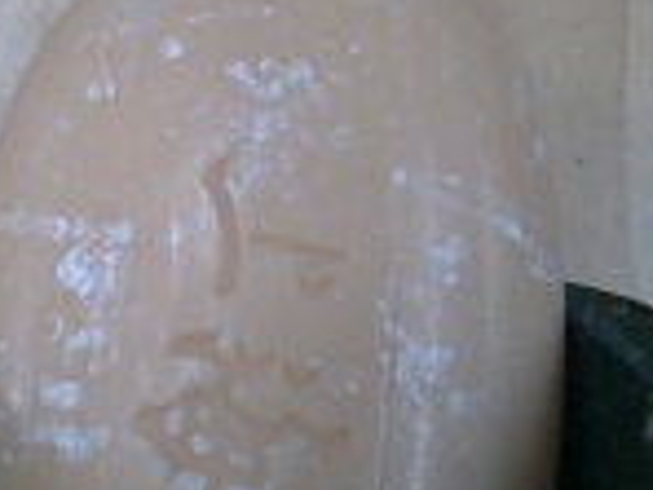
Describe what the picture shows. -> A close-up of a smooth, rounded beige object that looks like a bar of soap, with marks pressed into its surface and whitish shiny specks, on a pale background with something dark at the right edge.
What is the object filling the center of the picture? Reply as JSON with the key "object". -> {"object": "rounded beige item that looks like a bar of soap"}
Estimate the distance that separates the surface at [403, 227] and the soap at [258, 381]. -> 17 millimeters
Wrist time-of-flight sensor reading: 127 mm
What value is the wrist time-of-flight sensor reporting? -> 127 mm
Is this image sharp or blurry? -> It is blurry, with soft edges and little fine detail.
